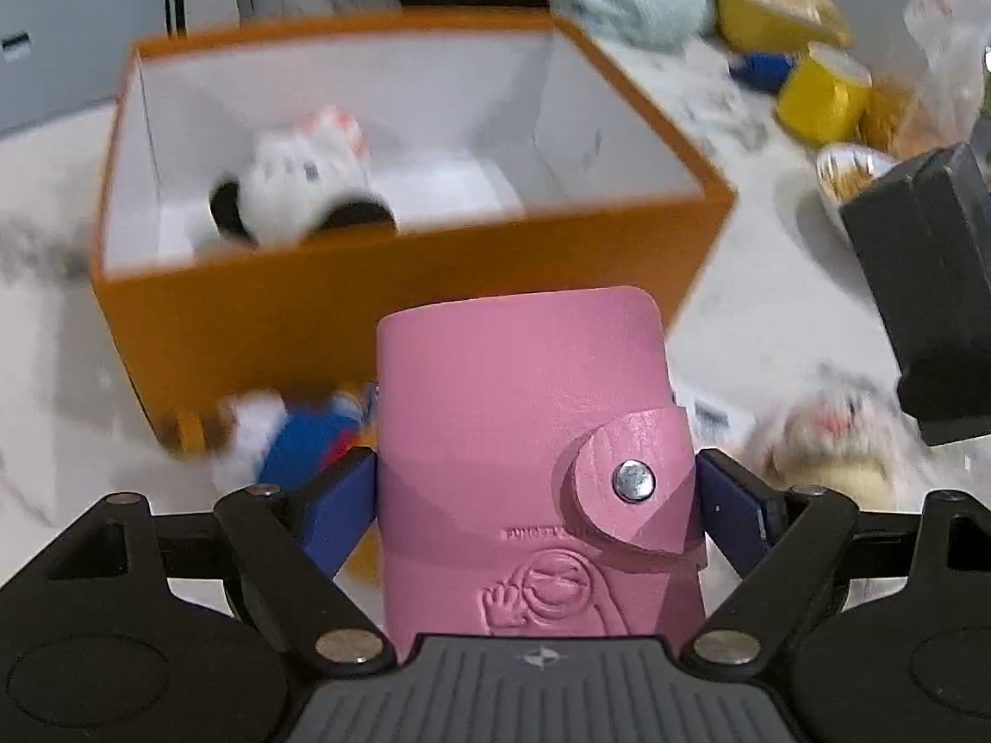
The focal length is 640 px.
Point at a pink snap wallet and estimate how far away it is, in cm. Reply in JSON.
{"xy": [531, 418], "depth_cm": 12.7}
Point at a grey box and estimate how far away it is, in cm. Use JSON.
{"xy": [938, 263], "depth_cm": 15.5}
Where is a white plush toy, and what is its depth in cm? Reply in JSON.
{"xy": [299, 194], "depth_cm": 30.9}
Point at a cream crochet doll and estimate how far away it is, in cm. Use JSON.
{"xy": [824, 435], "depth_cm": 26.7}
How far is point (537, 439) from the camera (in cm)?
12.5
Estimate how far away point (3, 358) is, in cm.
25.9
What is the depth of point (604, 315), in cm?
13.6
